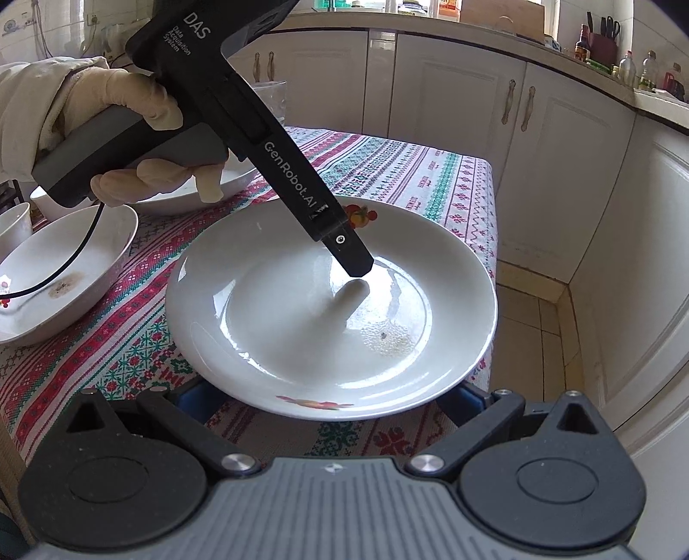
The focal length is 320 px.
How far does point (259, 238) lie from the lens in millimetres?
194

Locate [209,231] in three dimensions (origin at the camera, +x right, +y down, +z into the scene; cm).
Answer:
(-7.2, -3.7, 17.5)

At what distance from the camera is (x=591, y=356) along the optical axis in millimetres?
650

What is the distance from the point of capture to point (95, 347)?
0.546ft

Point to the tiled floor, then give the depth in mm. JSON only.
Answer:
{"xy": [529, 327], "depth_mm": 920}

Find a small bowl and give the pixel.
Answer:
(13, 223)

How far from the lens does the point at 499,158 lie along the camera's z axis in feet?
2.66

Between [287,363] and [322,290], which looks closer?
[287,363]

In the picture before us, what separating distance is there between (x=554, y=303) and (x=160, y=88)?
4.197 ft

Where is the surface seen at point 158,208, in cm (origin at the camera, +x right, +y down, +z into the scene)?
(-16.0, -8.0, 25.5)

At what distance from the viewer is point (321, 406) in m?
0.11

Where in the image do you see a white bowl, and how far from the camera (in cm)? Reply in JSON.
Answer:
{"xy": [79, 266], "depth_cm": 22.4}

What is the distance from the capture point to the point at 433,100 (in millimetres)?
786

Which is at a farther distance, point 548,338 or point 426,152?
point 548,338

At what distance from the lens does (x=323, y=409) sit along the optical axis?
0.10 metres

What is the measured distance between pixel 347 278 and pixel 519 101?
889 millimetres

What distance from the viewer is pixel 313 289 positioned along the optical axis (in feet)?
0.59

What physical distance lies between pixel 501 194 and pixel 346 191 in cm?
78.2

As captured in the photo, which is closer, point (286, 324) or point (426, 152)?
point (286, 324)

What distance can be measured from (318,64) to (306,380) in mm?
1046
